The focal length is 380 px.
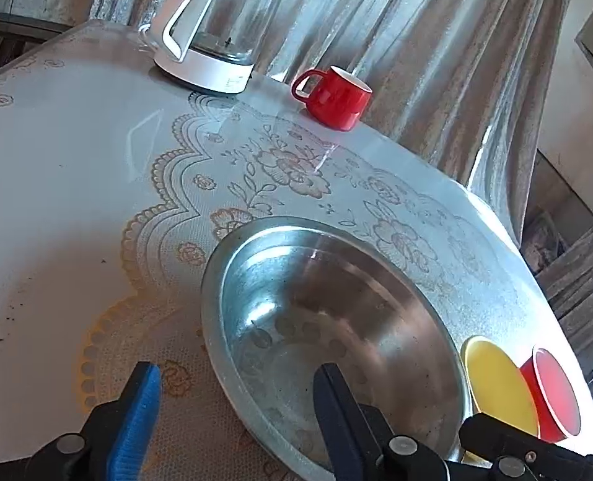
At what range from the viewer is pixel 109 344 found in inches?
6.68

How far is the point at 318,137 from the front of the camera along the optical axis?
0.54 m

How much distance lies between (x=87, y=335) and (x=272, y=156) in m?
0.30

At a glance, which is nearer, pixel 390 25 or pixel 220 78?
pixel 220 78

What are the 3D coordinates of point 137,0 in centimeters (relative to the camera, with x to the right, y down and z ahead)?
(-65.4, -109.8, 134.7)

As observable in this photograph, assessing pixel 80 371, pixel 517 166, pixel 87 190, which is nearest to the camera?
pixel 80 371

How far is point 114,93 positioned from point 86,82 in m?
0.04

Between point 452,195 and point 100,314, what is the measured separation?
727 millimetres

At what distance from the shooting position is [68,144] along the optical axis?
260 millimetres

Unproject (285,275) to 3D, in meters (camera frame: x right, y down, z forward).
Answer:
(-0.007, 0.022, 0.238)

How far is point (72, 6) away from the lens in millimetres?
1329

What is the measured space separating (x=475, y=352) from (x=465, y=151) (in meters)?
1.62

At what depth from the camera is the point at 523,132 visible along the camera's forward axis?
5.617 feet

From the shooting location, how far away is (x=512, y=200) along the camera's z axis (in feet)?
6.22

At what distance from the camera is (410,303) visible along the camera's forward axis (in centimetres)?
25.0

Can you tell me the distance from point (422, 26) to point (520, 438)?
5.996 ft

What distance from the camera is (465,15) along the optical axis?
1417 mm

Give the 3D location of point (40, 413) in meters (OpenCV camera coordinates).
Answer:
(-0.109, 0.075, 0.126)

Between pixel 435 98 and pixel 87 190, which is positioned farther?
pixel 435 98

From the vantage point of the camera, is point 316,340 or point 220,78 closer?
point 316,340

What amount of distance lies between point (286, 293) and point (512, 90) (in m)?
1.90

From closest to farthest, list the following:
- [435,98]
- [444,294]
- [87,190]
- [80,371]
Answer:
[80,371]
[87,190]
[444,294]
[435,98]

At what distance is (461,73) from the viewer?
1.55 meters
